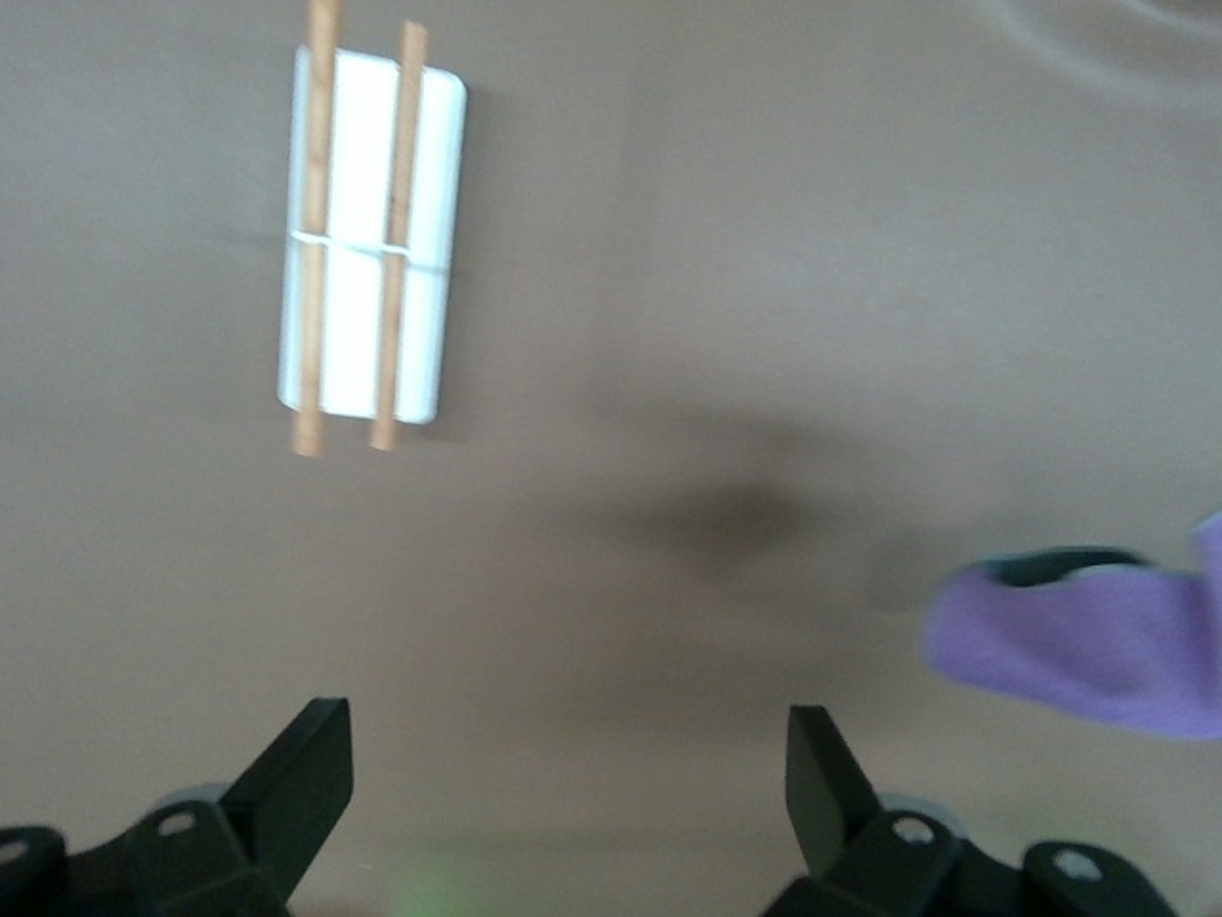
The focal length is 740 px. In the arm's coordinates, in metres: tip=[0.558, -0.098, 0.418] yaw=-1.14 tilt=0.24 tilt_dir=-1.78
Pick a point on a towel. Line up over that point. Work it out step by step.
Towel: pixel (1100, 639)
Going straight down, the gripper lands at: (497, 425)
Error right in the image ≈ 0.278 m
Error up in the image ≈ -0.071 m
Image right, in the arm's axes = (cos(yaw), sin(yaw)) = (cos(-1.14), sin(-1.14)) = (0.418, -0.909)
Image up, in the arm's axes = (-sin(yaw), cos(yaw)) = (0.909, 0.418)
Move = error right · image right + error up · image up = 0.278 · (0.418, -0.909) + (-0.071) · (0.909, 0.418) = (0.052, -0.282) m
Target = tip + move = (0.558, -0.098) + (0.052, -0.282) = (0.610, -0.380) m
Distance to move = √(0.052² + (-0.282)²) = 0.287 m
Already lined up (within 0.02 m)? 0.287 ≥ 0.02, so no
